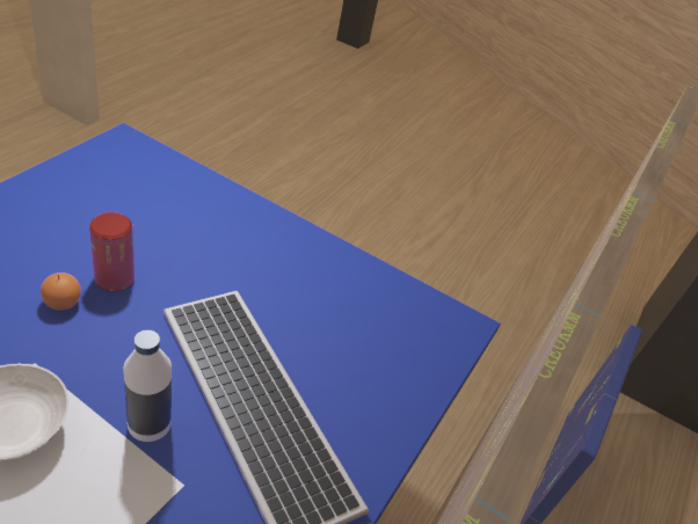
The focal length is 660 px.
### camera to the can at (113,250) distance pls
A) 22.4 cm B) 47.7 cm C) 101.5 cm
C

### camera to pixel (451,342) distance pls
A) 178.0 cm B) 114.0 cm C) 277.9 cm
B

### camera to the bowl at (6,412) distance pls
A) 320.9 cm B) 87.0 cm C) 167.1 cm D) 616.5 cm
B

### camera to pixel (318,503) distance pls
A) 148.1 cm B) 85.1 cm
B

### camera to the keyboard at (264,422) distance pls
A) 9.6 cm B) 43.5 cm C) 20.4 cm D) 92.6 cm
D

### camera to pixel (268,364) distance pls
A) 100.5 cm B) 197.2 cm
A

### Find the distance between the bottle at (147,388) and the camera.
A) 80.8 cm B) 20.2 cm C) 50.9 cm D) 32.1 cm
A

